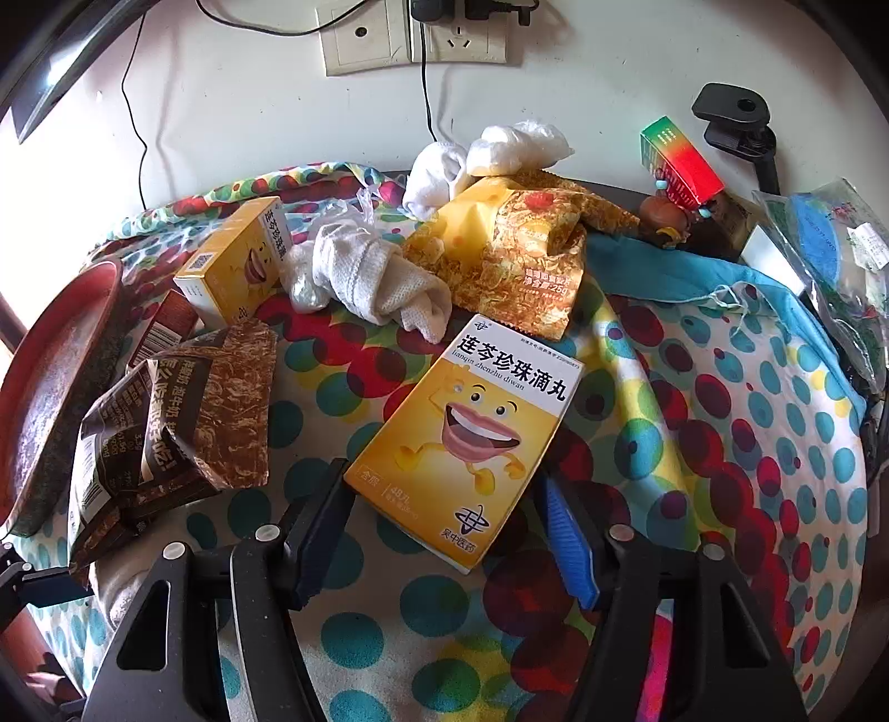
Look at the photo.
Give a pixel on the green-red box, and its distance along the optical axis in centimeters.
column 680, row 161, 17.2 centimeters

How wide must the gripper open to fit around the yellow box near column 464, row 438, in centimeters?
About 5.0 centimeters

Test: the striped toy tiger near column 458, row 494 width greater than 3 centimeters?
I can't spot any striped toy tiger.

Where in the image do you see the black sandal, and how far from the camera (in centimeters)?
I don't see a black sandal.

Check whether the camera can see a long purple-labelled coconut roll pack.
Nope

